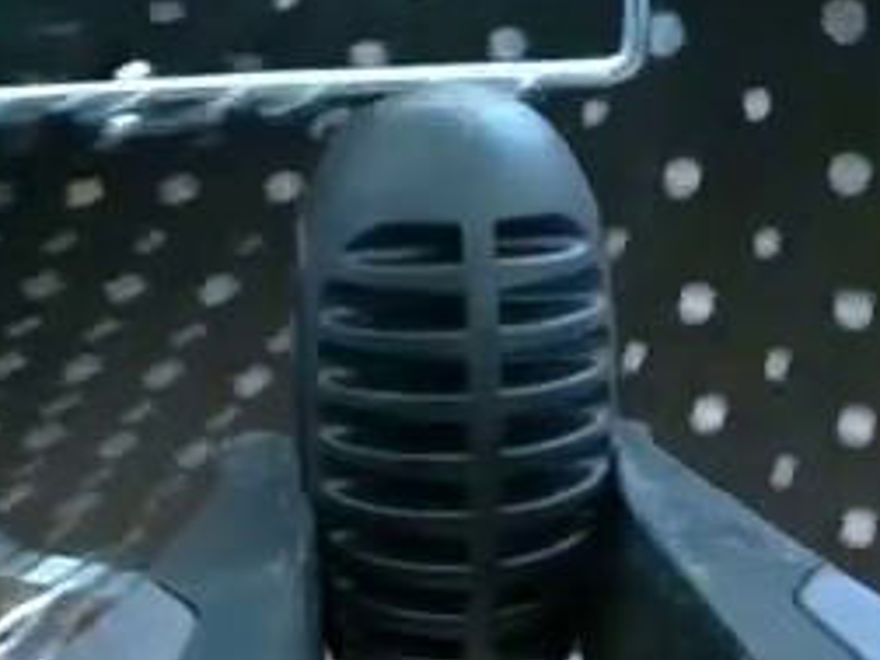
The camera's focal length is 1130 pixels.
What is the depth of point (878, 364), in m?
0.192
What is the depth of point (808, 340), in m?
0.194
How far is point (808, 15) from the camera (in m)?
0.164
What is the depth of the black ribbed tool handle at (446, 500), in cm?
8.9
